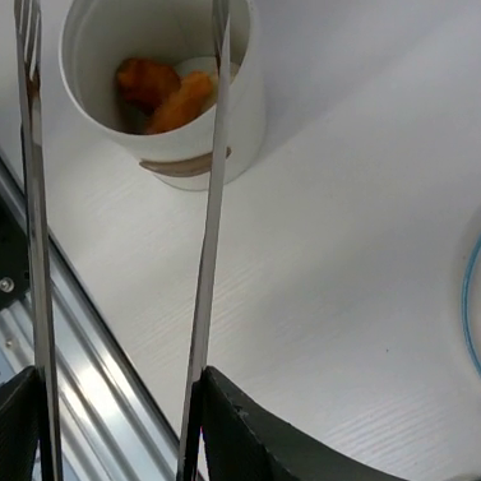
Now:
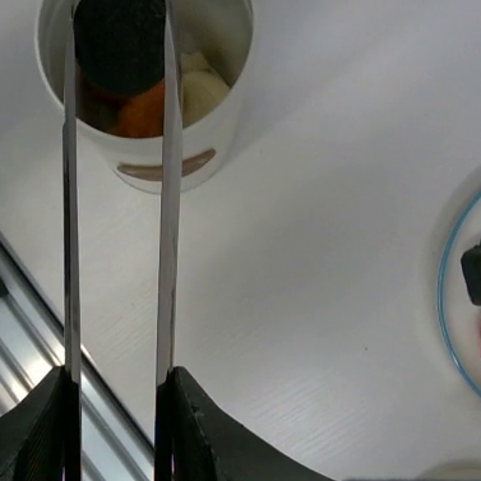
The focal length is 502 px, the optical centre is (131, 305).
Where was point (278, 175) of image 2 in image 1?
[306, 175]
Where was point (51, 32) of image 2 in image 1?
[77, 41]
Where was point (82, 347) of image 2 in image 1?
[111, 331]
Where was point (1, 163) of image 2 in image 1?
[50, 160]
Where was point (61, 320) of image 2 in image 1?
[95, 305]
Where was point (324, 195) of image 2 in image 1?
[351, 196]
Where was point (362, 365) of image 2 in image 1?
[382, 367]
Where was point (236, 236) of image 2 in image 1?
[261, 233]
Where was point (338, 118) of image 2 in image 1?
[369, 119]
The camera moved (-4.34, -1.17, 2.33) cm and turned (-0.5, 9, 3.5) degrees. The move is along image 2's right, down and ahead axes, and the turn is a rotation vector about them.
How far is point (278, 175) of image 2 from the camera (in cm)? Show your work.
Match in image 1: (306, 175)
Lens distortion: small
Without the rotation = (306, 175) rotated by (0.5, -9, -3.5) degrees = (214, 168)
Parallax in x = 214 - 278 = -64 px
Pixels from centre = 214 - 131 = 83 px
Depth = (focal length * move right - pixels from centre * move ahead) / parallax = (502 * (-4.34) - 83 * 2.33) / (-64) = (-2178.68 - 193.39) / (-64) = -2372.07 / (-64) = 37.1 cm
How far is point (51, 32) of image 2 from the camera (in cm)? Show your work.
Match in image 1: (77, 41)
Lens distortion: small
Without the rotation = (77, 41) rotated by (0.5, -9, -3.5) degrees = (-22, 33)
Parallax in x = -22 - 51 = -73 px
Pixels from centre = -22 - 131 = -153 px
Depth = (focal length * move right - pixels from centre * move ahead) / parallax = (502 * (-4.34) - (-153) * 2.33) / (-73) = (-2178.68 - (-356.49)) / (-73) = -1822.19 / (-73) = 25.0 cm
